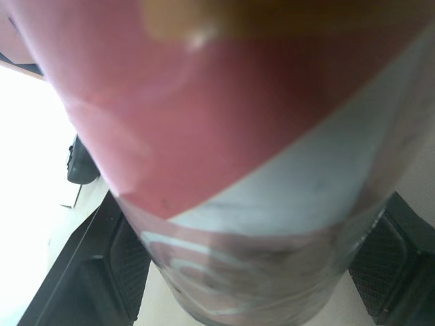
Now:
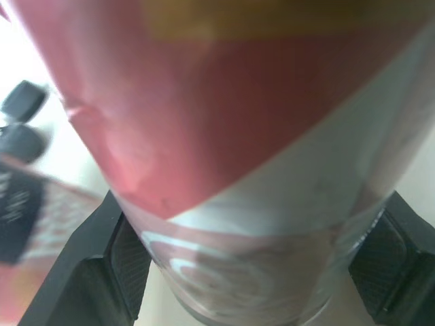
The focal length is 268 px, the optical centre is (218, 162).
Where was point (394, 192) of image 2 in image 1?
on the gripper
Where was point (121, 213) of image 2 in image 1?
on the gripper
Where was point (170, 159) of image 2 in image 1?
moved
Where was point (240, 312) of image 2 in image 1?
moved
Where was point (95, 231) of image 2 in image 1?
on the gripper
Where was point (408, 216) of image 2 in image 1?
on the gripper
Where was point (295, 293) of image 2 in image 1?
on the gripper
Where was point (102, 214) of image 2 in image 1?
on the gripper
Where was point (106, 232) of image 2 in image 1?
on the gripper
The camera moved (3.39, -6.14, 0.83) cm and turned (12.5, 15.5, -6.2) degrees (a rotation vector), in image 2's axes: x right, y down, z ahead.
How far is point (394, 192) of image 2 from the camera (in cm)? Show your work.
Same point in image 1: it moves with the camera, so can't triangulate
Estimated depth ≈ 6.9 cm
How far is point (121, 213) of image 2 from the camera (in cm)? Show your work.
Same point in image 1: it moves with the camera, so can't triangulate
Estimated depth ≈ 6.5 cm
